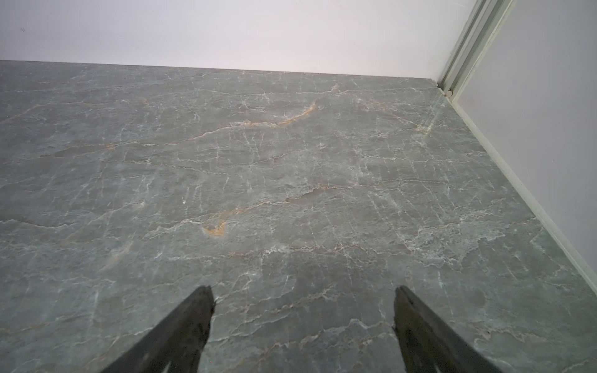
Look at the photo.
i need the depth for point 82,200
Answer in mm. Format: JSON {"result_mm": 202}
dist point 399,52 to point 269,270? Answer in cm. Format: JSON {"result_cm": 39.4}
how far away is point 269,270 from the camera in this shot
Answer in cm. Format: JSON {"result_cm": 16.4}
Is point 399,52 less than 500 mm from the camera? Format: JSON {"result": true}
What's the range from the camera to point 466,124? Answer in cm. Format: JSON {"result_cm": 30.4}
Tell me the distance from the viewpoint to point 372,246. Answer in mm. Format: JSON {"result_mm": 179}
